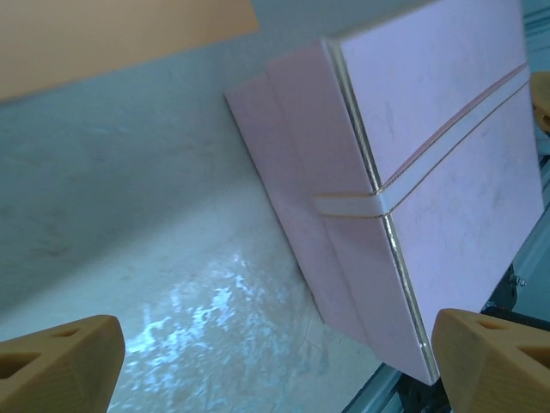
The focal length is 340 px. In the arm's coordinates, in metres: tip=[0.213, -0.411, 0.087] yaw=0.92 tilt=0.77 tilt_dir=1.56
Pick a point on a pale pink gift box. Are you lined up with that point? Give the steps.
Pale pink gift box: pixel (388, 133)
Where the gripper would land if it went straight down: (180, 279)
Gap right in the picture ~ 0.046 m
Gap up in the picture ~ 0.058 m
Picture right, in the arm's axes = (cos(yaw), sin(yaw)) = (cos(0.92), sin(0.92)) = (0.606, 0.796)
Picture up, in the arm's axes = (-sin(yaw), cos(yaw)) = (-0.796, 0.606)
Move = gap right * picture right + gap up * picture up = 0.046 * (0.606, 0.796) + 0.058 * (-0.796, 0.606) = (-0.018, 0.072) m
Target = tip + move = (0.213, -0.411) + (-0.018, 0.072) = (0.195, -0.339) m
Length of the move = sqrt((-0.018)**2 + 0.072**2) = 0.074 m
Lined up (within 0.02 m)? 0.074 >= 0.02, so no
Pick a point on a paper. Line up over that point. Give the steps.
Paper: pixel (56, 42)
Where the gripper would land if it went straight down: (180, 279)
Gap right in the picture ~ -0.046 m
Gap up in the picture ~ 0.090 m
Picture right, in the arm's axes = (cos(yaw), sin(yaw)) = (cos(0.92), sin(0.92)) = (0.606, 0.796)
Picture up, in the arm's axes = (-sin(yaw), cos(yaw)) = (-0.796, 0.606)
Move = gap right * picture right + gap up * picture up = -0.046 * (0.606, 0.796) + 0.090 * (-0.796, 0.606) = (-0.100, 0.018) m
Target = tip + move = (0.213, -0.411) + (-0.100, 0.018) = (0.113, -0.393) m
Length of the move = sqrt((-0.100)**2 + 0.018**2) = 0.102 m
Lined up to begin with (within 0.02 m)? 0.102 >= 0.02, so no
